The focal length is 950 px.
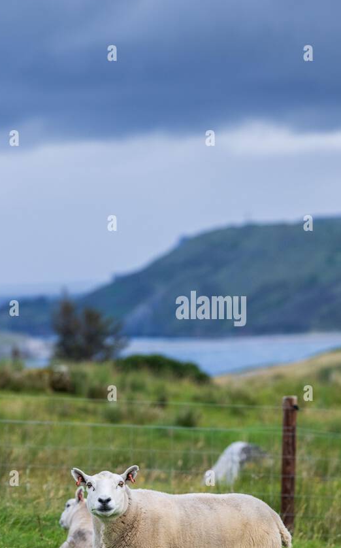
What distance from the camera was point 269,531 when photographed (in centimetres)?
733

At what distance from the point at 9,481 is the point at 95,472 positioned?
4.17ft

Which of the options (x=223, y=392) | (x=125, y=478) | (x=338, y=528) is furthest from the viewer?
(x=223, y=392)

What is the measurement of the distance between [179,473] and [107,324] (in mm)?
31034

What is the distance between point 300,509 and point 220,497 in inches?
204

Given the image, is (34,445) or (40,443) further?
(40,443)

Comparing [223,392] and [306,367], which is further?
[306,367]

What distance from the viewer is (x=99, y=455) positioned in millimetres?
15444

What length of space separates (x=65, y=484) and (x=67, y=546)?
11.8 ft

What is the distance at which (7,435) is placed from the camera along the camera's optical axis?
57.2 ft

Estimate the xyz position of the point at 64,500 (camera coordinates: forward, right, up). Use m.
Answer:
(11.44, -1.29, -2.73)

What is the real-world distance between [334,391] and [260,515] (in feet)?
68.7

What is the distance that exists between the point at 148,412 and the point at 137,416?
0.38 meters

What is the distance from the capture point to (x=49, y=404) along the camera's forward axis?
70.9ft

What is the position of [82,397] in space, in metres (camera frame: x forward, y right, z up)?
(23.73, -2.19, -3.07)

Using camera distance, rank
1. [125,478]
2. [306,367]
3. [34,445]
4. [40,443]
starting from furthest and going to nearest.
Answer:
[306,367] → [40,443] → [34,445] → [125,478]

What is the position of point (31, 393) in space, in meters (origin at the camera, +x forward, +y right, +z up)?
(23.63, -3.43, -2.97)

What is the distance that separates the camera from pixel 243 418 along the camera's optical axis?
22544mm

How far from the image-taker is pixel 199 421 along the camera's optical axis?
21005 millimetres

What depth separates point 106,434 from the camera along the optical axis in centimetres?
1772

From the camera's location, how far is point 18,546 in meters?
9.36

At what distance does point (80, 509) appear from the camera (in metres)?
9.72

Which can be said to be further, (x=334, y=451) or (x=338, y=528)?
(x=334, y=451)
